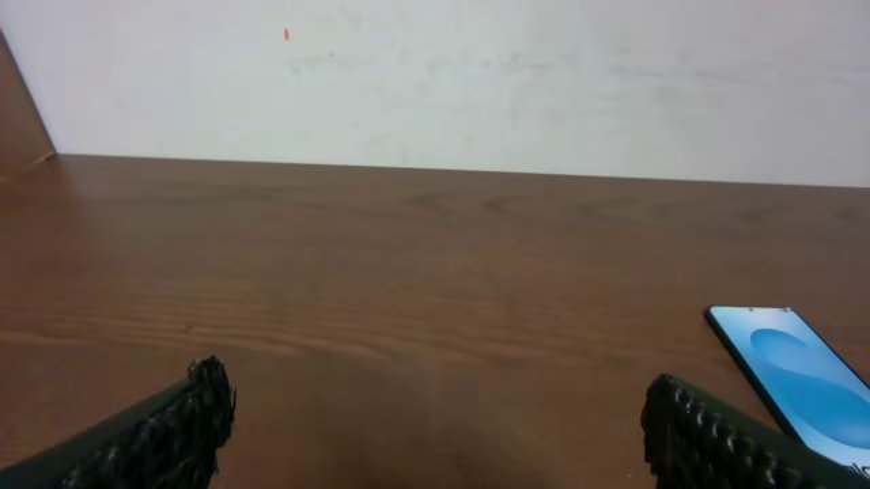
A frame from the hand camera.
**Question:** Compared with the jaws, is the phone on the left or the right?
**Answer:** right

